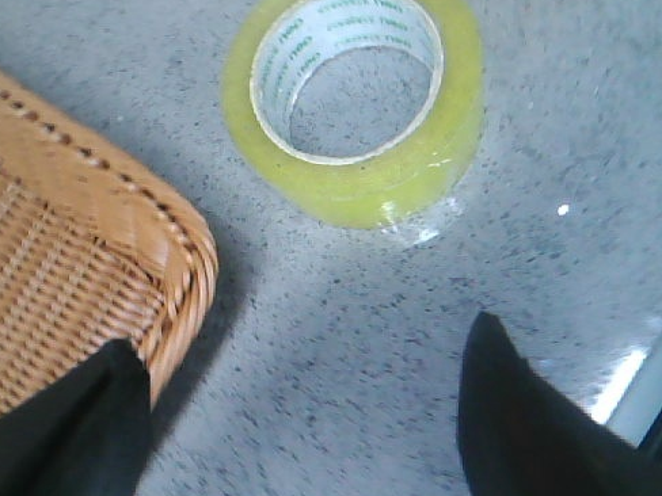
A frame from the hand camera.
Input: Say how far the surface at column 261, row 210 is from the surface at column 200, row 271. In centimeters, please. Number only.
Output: 7.9
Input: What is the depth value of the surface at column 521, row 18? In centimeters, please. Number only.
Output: 31.2
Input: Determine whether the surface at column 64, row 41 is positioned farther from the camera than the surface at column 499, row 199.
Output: Yes
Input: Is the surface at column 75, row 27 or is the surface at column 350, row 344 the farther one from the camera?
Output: surface at column 75, row 27
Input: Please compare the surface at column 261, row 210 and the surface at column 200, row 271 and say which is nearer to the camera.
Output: surface at column 200, row 271
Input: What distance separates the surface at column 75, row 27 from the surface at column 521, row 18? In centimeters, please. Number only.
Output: 24.5
